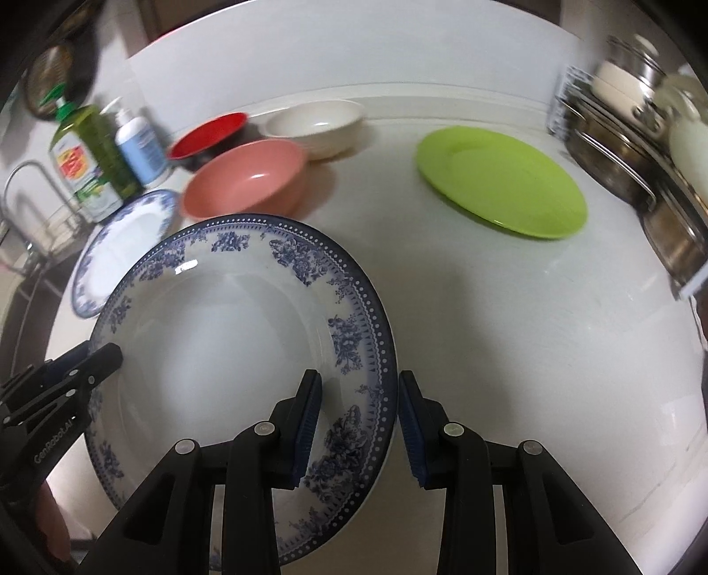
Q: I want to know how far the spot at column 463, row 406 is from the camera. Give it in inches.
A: 5.9 in
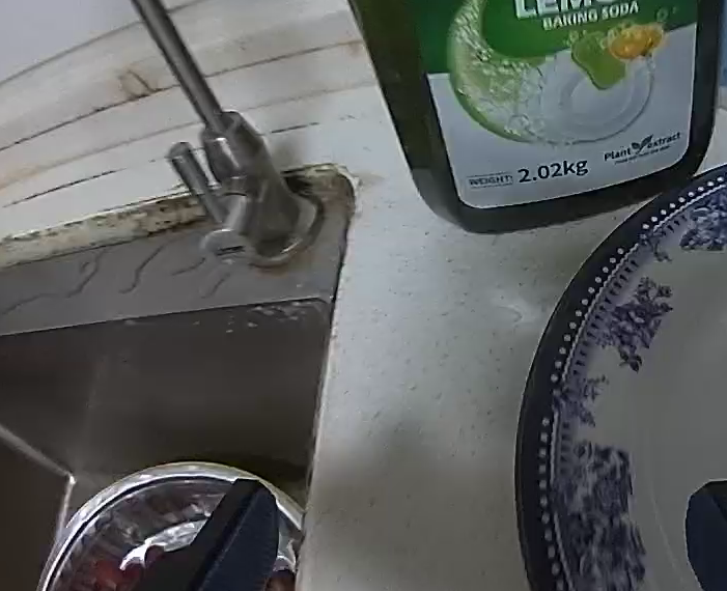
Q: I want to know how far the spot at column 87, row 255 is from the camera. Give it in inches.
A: 12.1 in
